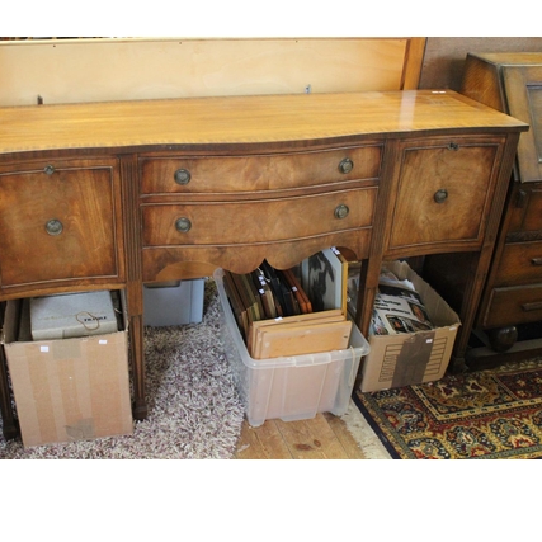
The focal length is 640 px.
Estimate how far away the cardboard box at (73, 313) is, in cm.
176.8
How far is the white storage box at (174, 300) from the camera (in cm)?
231.1
